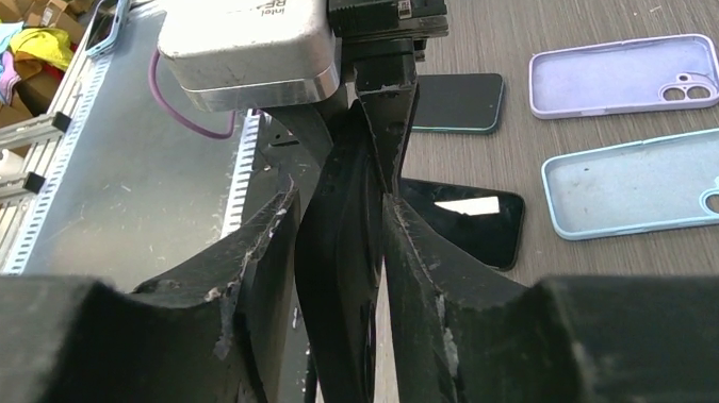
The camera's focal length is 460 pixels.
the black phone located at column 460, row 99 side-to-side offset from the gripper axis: Right by 12 centimeters
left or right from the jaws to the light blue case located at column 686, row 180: Right
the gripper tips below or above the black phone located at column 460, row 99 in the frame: Below
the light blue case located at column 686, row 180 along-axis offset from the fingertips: 13 centimeters
